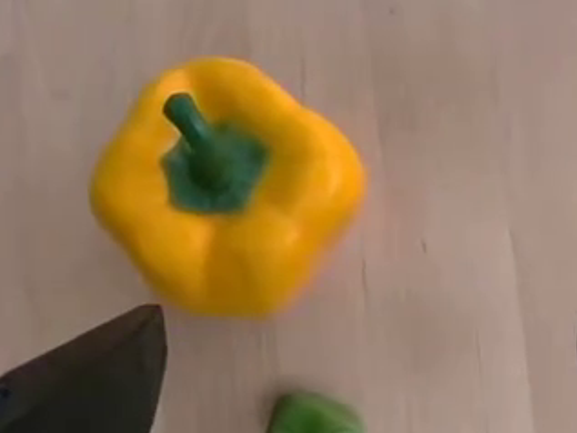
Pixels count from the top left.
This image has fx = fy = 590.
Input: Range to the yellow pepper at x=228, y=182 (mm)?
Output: Looks like 154 mm.
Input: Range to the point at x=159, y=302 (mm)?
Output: Looks like 226 mm.
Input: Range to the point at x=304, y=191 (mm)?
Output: Looks like 154 mm.
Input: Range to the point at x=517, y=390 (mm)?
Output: Looks like 219 mm.
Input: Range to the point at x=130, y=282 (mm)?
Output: Looks like 228 mm.
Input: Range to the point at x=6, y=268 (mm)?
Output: Looks like 229 mm.
